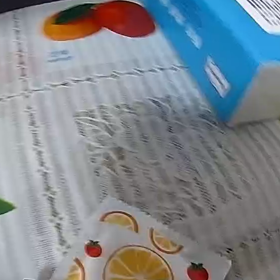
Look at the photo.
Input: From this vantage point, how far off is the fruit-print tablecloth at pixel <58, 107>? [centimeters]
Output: It's 16.7cm away.
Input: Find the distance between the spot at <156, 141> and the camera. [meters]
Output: 0.162m, roughly.
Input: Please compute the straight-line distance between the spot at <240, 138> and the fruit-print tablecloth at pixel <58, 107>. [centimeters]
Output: Just about 10.4cm.
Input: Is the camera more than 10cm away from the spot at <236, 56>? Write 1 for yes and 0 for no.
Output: 1
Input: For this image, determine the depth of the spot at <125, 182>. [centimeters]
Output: Depth: 14.5cm.
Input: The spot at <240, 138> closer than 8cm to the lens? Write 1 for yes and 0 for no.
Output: 0
